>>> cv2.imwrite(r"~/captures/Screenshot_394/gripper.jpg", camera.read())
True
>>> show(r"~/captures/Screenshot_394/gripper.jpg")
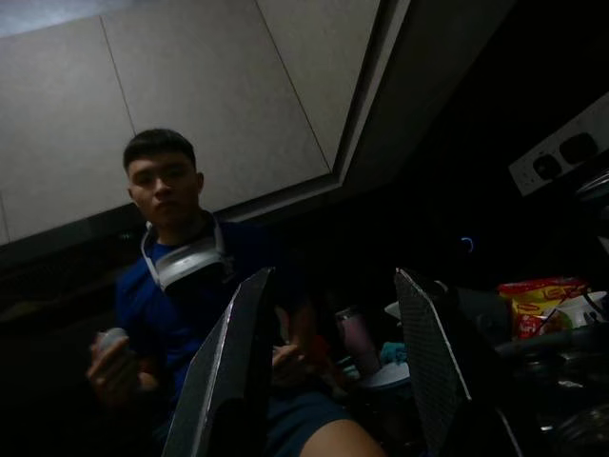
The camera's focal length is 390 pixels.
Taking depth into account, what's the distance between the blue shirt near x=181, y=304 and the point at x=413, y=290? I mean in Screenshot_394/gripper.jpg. The real-world distance between the blue shirt near x=181, y=304 and the point at x=413, y=290 is approximately 0.869 meters.
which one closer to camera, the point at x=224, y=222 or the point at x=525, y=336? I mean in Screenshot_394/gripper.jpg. Between the point at x=224, y=222 and the point at x=525, y=336, the one more in the foreground is the point at x=525, y=336.
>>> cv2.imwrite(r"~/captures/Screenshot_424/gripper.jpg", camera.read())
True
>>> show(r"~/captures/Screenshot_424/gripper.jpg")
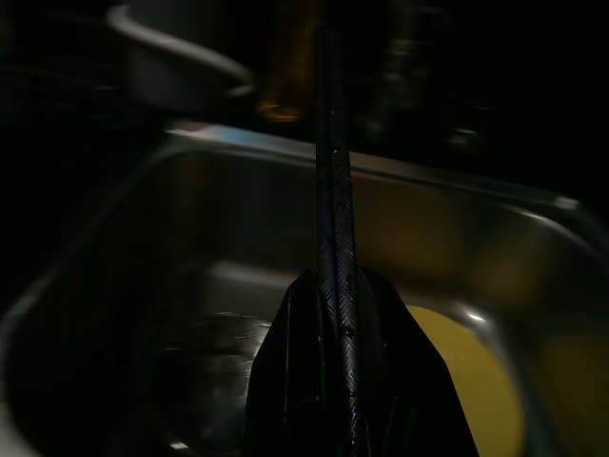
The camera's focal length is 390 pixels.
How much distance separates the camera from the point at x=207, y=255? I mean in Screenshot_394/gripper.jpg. Measured from the camera, the point at x=207, y=255 is 0.870 meters away.
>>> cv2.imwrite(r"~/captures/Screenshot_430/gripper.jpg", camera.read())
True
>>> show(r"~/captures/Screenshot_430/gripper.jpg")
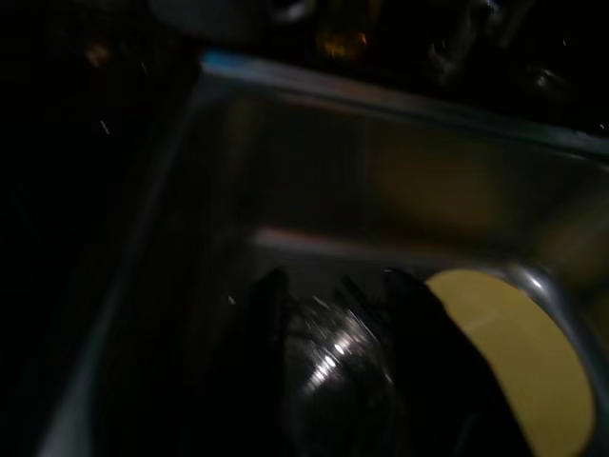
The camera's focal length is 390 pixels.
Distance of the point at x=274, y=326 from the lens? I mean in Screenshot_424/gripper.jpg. The point at x=274, y=326 sits 0.080 meters from the camera.
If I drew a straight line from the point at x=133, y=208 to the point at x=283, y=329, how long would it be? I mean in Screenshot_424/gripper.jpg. The 3D distance between the point at x=133, y=208 and the point at x=283, y=329 comes to 0.315 meters.
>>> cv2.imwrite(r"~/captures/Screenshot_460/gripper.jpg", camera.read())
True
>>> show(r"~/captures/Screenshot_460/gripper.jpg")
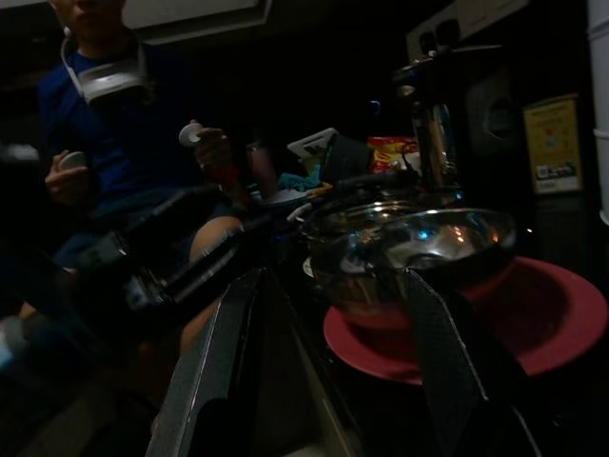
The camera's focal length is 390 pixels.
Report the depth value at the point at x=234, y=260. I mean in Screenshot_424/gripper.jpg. The photo places the point at x=234, y=260 at a depth of 0.498 meters.
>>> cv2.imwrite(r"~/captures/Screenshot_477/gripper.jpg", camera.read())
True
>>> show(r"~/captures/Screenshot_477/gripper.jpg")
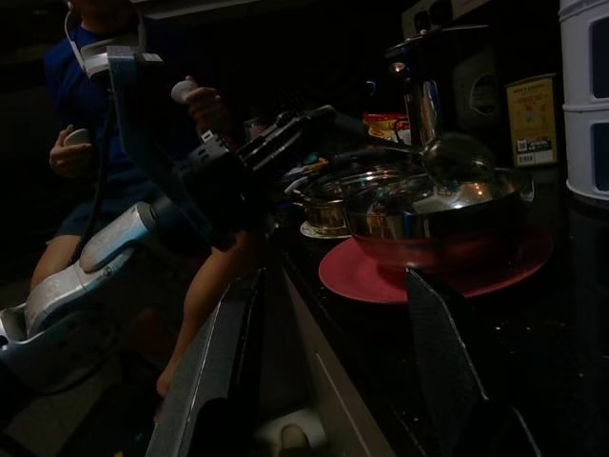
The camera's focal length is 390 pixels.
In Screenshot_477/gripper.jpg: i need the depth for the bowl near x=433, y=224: The camera sees the bowl near x=433, y=224 at a depth of 0.287 meters.
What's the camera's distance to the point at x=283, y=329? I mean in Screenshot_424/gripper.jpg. The point at x=283, y=329 lies at roughly 0.078 meters from the camera.
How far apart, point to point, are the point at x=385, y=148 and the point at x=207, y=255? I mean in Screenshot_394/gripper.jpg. The direct distance between the point at x=385, y=148 and the point at x=207, y=255 works out to 0.549 meters.
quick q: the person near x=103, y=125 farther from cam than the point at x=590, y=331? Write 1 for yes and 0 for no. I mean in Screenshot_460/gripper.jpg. 1
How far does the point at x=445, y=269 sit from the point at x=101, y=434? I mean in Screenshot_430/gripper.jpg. Straight-line distance, the point at x=101, y=434 to the point at x=445, y=269: 0.411 meters.
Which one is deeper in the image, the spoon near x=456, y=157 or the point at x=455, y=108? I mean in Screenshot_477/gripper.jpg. Looking at the point at x=455, y=108 and the spoon near x=456, y=157, the one further back is the point at x=455, y=108.
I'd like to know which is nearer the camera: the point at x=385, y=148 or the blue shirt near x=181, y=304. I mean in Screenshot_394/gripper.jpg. The nearer to the camera, of the point at x=385, y=148 and the blue shirt near x=181, y=304, is the blue shirt near x=181, y=304.
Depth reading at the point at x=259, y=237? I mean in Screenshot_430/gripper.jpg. The distance from the camera to the point at x=259, y=237 is 0.424 meters.
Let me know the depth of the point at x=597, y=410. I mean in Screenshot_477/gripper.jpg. The scene depth at the point at x=597, y=410 is 0.181 meters.
